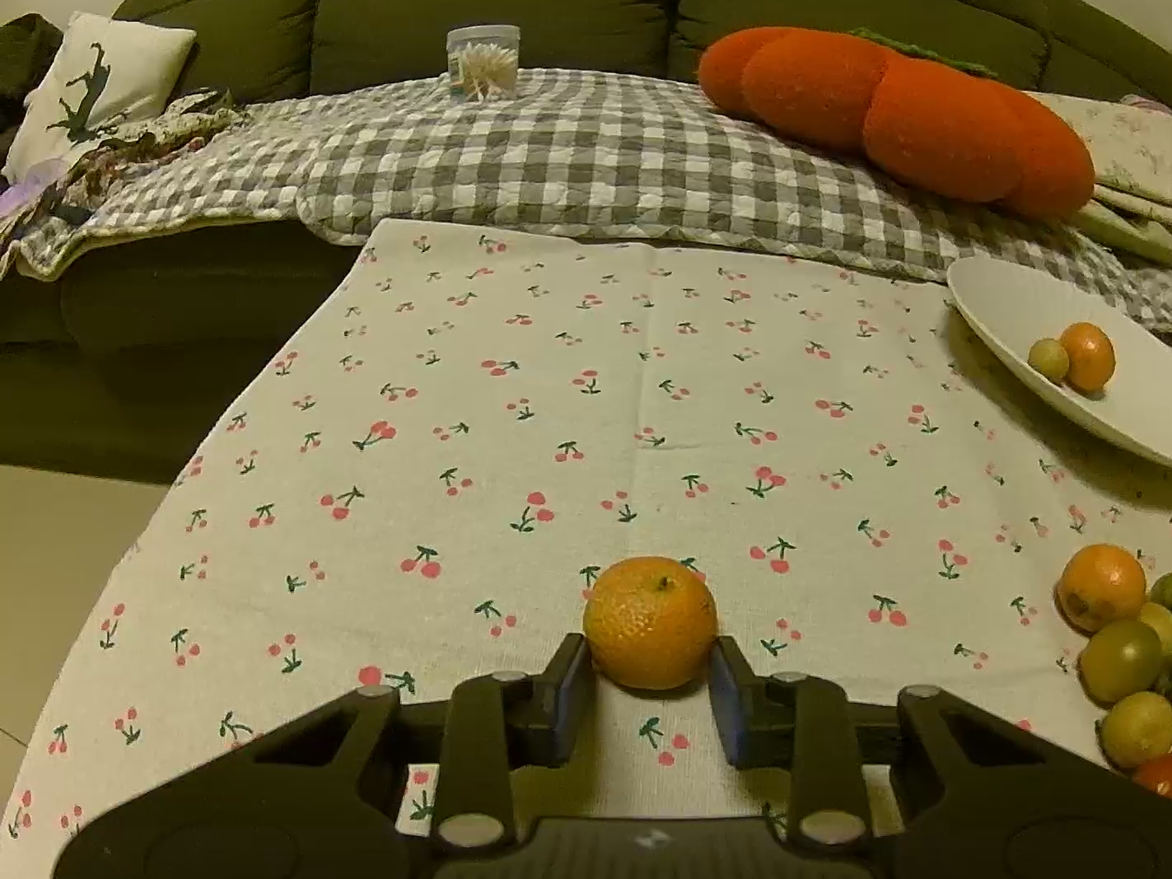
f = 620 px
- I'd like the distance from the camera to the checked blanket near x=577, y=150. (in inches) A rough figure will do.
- 14 inches
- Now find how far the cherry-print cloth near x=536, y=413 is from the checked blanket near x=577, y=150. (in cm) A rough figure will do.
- 23 centimeters
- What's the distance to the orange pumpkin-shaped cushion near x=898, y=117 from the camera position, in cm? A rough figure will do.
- 33 centimeters
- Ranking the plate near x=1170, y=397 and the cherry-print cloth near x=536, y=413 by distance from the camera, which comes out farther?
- The plate
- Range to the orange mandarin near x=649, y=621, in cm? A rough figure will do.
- 14 centimeters
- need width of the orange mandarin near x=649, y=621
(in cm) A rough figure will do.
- 3 centimeters
